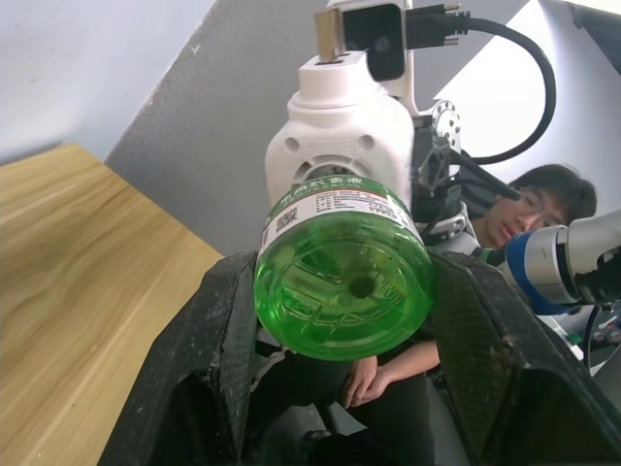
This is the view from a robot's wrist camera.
Check whether the distance from the camera to the spot at pixel (337, 89) exceeds 5 cm.

yes

Which is the far one, the person seen at (543, 209) or the heater seen at (340, 146)?

the person

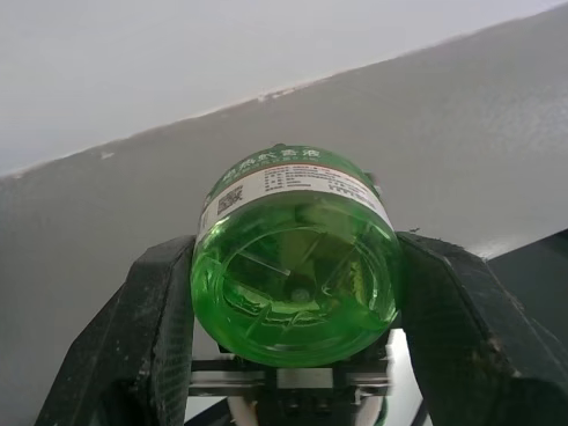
Check whether the distance from the camera to the translucent green bottle seen at (294, 273) exceeds 5 cm.

yes

Which is the far one, the spot at pixel (410, 300) or the spot at pixel (388, 65)?

the spot at pixel (388, 65)

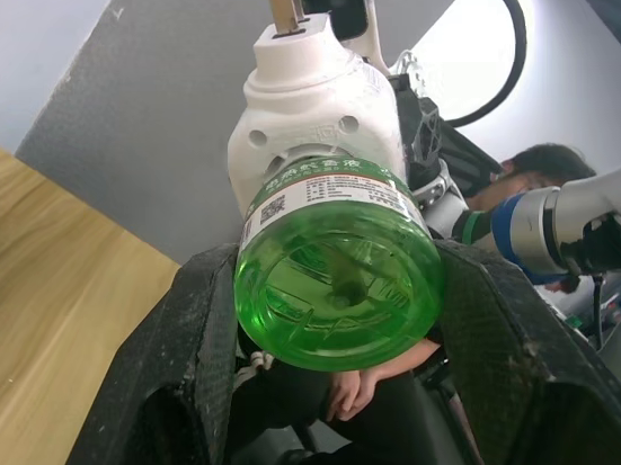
Check whether the distance from the camera to the spot at pixel (343, 398) exceeds 50 cm.

yes

Which is the far one, the spot at pixel (517, 357) or the spot at pixel (113, 19)?

the spot at pixel (113, 19)

